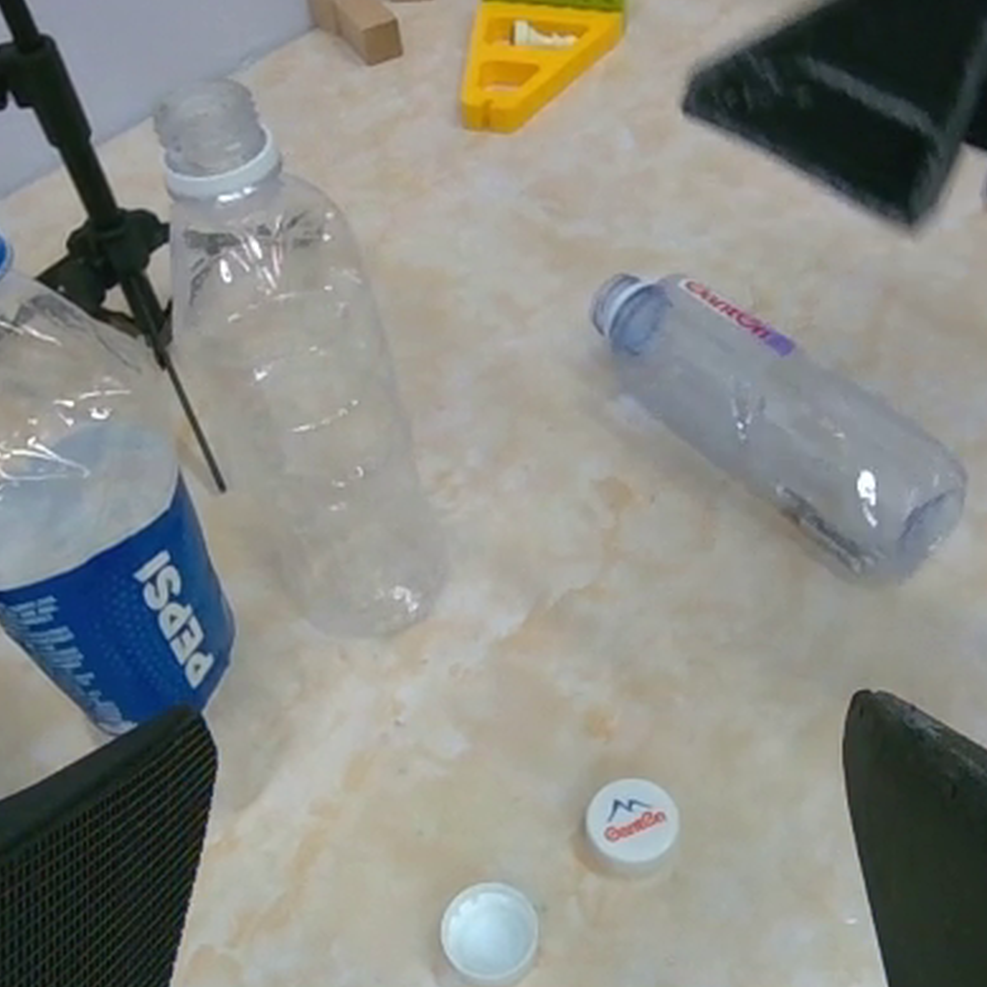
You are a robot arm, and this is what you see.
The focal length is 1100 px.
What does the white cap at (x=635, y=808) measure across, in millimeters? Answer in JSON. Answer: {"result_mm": 30}
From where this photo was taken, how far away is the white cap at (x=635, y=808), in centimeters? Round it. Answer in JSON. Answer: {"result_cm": 37}
